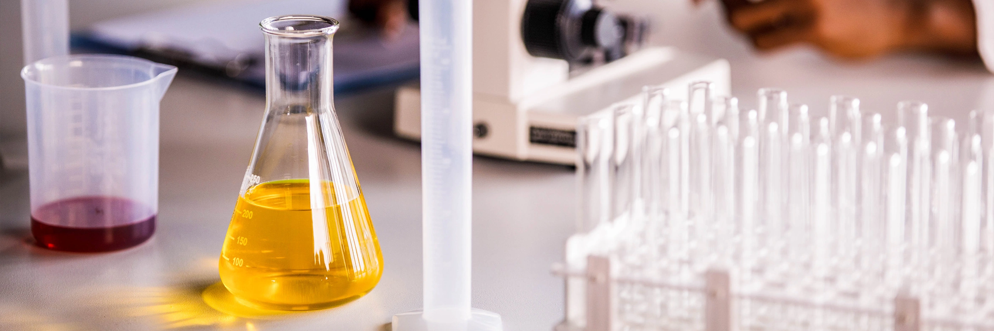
Question: How long would a straight line from the plastic beaker near <94, 150> to the red liquid in beaker near <91, 224> be in centimeters? Round it. Write numbers in words.
Answer: four centimetres

Question: How wide must the gripper open to fit around the yellow liquid in flask near <299, 248> in centimeters? Round it. Write numbers in words.
Answer: eight centimetres

Question: Can you tell me whether the conical flask near <300, 188> or the red liquid in beaker near <91, 224> is the bigger object?
Answer: the conical flask

